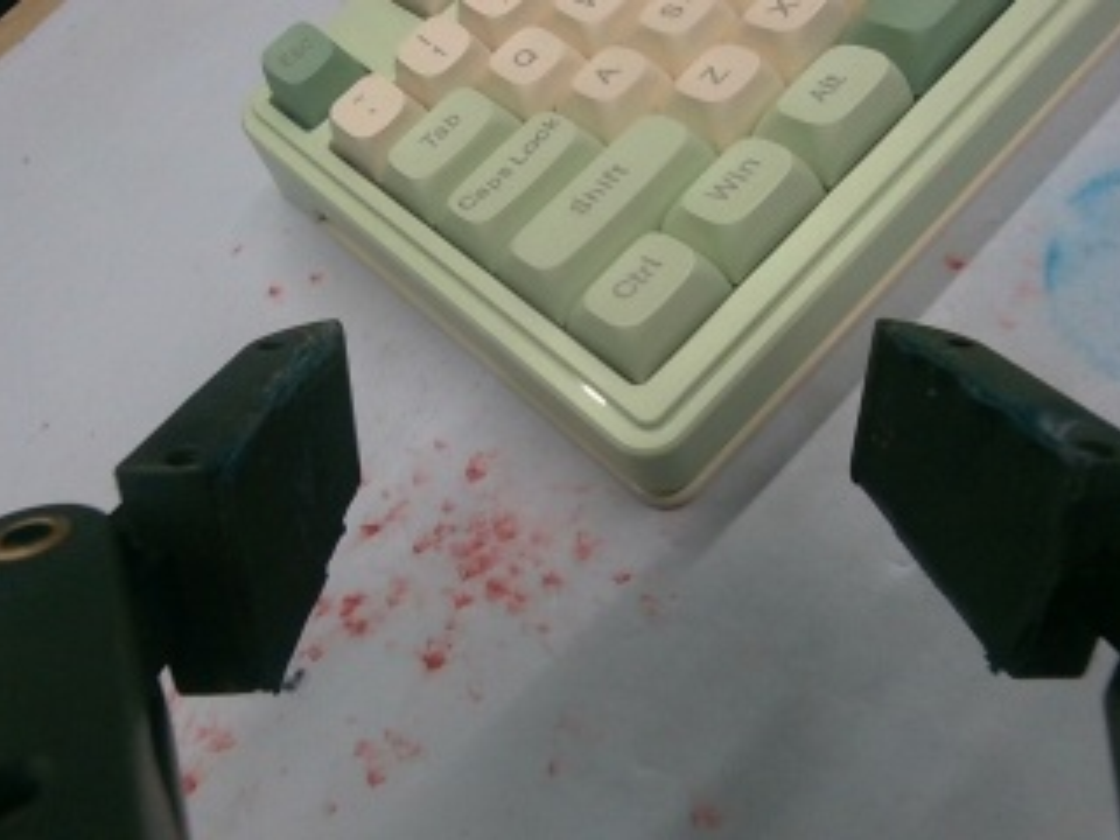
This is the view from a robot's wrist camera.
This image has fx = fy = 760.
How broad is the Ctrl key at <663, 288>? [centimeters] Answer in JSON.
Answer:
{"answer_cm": 2.2}
